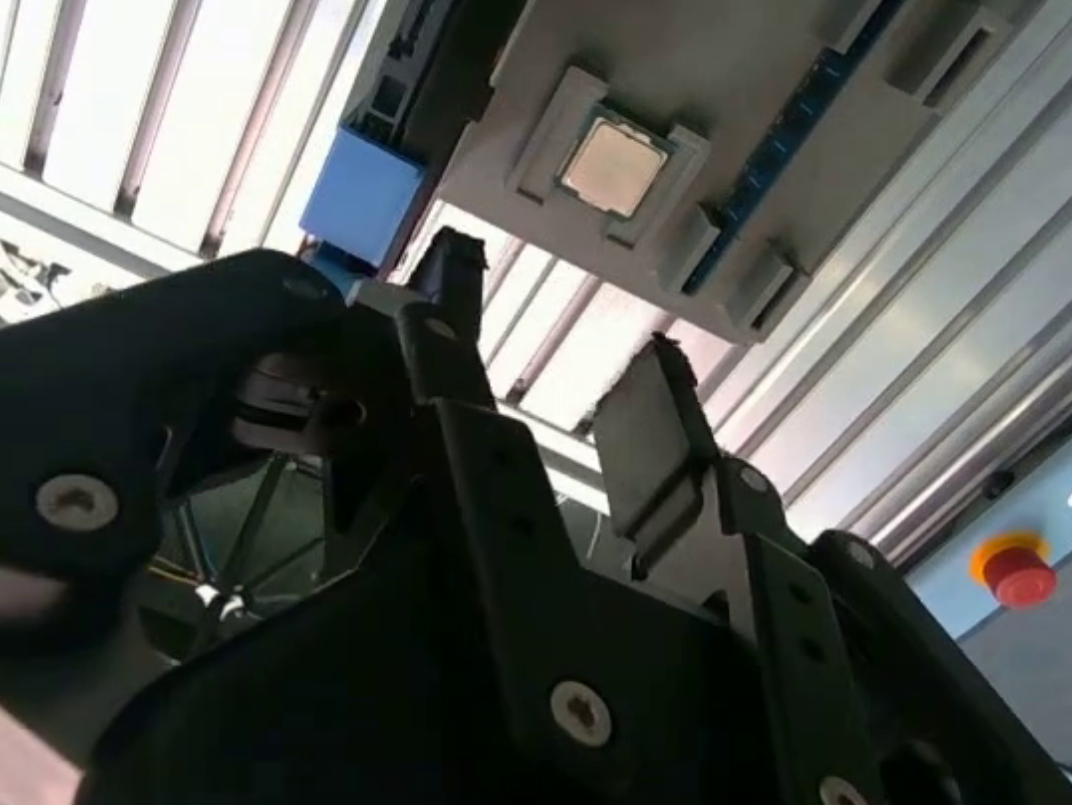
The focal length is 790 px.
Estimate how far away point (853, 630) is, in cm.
10.6
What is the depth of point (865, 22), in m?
0.279
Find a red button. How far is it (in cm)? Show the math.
Pixel: (1017, 576)
Edge pixels: (1021, 548), (1021, 606)
Apparent span = 606 − 548 = 58 px
True span ≈ 2.9 cm
Depth = focal length × true span ÷ apparent span = 790 × 2.9 ÷ 58 = 39.5 cm
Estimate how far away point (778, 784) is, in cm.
6.8
